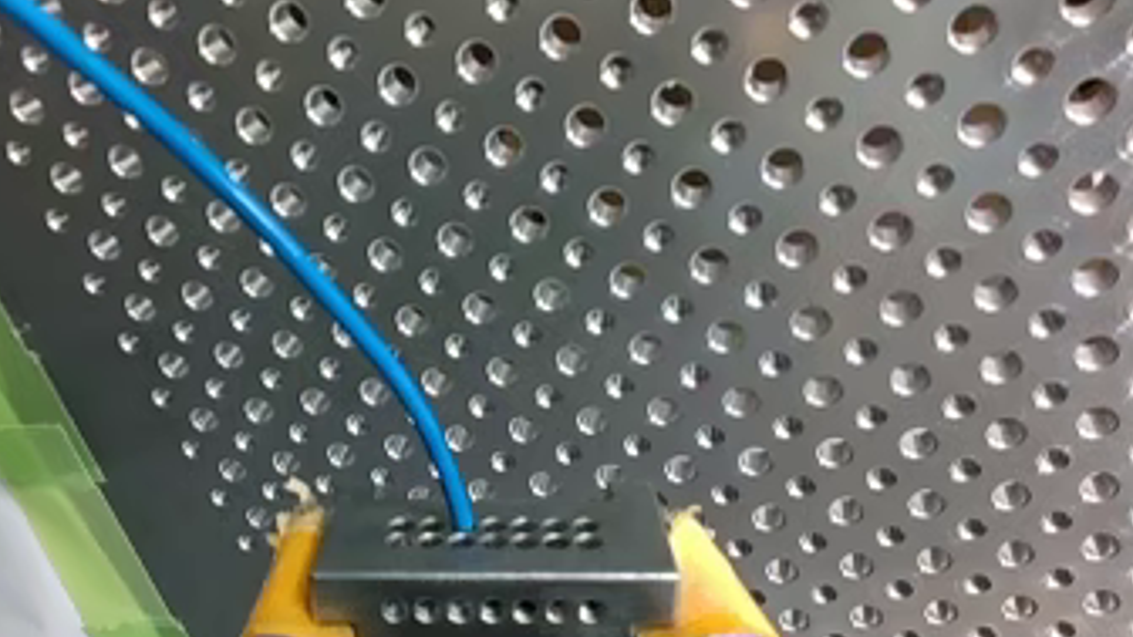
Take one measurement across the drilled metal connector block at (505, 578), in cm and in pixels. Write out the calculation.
Actual size ≈ 4.0 cm
Edges: (314, 592), (674, 567)
Size in the image = √((674 - 314)² + (592 - 567)²) = 361 px
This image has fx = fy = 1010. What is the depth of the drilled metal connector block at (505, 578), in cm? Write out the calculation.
Distance = focal length · actual size / size in the image = 1010 · 4.0 / 361 = 11.2 cm
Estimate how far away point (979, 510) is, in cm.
26.7
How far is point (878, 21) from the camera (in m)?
0.206
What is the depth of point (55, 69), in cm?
25.6
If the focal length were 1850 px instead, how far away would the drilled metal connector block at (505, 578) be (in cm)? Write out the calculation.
Distance = focal length · actual size / size in the image = 1850 · 4.0 / 361 = 20.5 cm
